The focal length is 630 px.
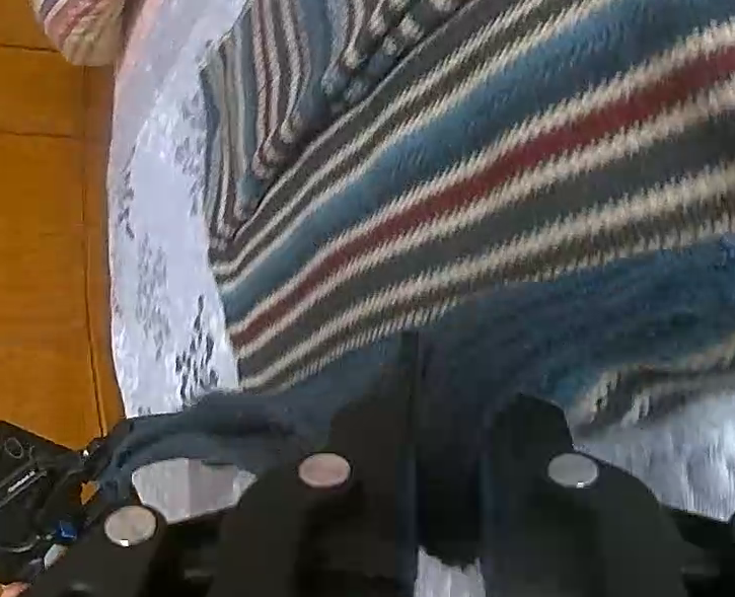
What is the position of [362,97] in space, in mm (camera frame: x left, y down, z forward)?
(4, -122, 366)

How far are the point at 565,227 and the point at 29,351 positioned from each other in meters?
2.173

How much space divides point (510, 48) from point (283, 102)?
0.219 meters

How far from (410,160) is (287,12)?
18.6 centimetres

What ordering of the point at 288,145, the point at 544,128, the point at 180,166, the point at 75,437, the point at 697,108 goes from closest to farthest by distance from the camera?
the point at 697,108
the point at 544,128
the point at 288,145
the point at 180,166
the point at 75,437

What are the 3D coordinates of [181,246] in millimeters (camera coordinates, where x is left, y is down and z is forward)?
(232, -59, 750)

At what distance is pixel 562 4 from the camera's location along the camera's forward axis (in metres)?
0.231

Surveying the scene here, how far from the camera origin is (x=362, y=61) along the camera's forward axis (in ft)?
1.115

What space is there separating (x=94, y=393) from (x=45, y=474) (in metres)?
1.746

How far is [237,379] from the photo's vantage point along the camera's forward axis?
611 millimetres

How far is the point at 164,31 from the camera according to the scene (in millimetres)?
841

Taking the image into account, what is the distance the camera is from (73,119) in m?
2.224

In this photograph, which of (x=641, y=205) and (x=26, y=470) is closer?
(x=641, y=205)

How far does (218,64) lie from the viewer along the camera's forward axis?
55.8cm

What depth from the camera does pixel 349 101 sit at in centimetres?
37.6

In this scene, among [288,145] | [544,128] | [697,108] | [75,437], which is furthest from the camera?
[75,437]

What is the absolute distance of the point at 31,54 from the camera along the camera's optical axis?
2.158 metres

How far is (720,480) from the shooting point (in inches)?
7.98

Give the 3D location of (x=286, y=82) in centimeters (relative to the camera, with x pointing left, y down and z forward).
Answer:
(6.2, -15.6, 43.4)

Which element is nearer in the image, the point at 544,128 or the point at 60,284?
the point at 544,128

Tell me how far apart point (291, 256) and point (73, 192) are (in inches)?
81.34

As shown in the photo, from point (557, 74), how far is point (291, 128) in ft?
0.720
